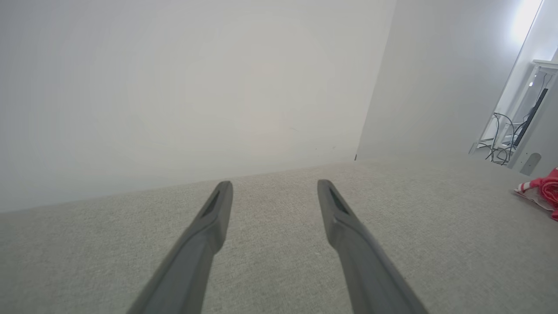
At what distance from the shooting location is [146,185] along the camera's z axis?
1.479ft

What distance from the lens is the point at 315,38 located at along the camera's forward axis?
18.99 inches

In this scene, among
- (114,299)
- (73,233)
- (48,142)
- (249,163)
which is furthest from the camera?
(249,163)

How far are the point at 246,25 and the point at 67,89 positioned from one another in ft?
1.082

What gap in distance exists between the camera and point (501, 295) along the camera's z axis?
0.560 feet

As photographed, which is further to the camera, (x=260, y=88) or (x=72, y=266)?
(x=260, y=88)

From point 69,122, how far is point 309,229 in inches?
17.14

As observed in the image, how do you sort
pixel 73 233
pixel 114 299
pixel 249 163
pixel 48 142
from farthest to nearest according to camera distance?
1. pixel 249 163
2. pixel 48 142
3. pixel 73 233
4. pixel 114 299

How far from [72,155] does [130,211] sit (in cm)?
23.8

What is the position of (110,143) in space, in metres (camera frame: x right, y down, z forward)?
(-0.315, -0.010, 0.395)

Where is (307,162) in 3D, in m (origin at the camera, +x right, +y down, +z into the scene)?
(0.086, 0.038, 0.615)

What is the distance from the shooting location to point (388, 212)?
0.265 meters

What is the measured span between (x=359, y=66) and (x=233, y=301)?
1.906 ft

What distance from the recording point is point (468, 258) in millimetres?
206

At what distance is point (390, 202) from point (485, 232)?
4.29 inches

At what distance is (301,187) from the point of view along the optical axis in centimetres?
31.2

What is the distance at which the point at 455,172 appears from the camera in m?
0.394

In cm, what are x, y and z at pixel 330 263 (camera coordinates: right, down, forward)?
(4.9, 10.5, 19.3)

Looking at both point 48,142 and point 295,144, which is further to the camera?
point 295,144

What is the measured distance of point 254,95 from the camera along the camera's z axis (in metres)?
0.477

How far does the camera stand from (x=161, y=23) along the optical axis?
35.4 centimetres

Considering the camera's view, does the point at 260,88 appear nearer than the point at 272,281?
No

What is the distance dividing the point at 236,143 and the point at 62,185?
341 millimetres
